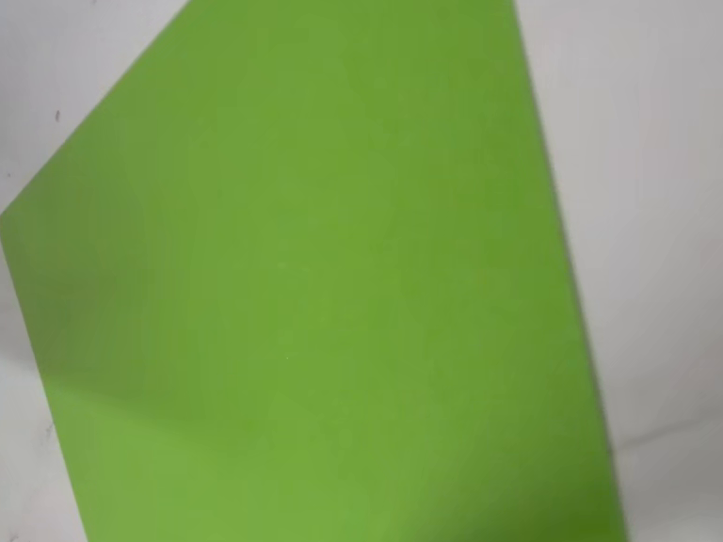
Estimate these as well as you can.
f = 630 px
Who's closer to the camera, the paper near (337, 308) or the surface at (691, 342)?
The surface at (691, 342).
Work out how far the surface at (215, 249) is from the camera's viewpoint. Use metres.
0.118 metres.
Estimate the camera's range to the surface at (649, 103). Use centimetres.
5.9 centimetres.
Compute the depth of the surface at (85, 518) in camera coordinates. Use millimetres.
205 millimetres.
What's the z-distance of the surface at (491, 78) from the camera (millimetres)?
71 millimetres.
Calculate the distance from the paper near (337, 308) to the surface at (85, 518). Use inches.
6.1 inches.
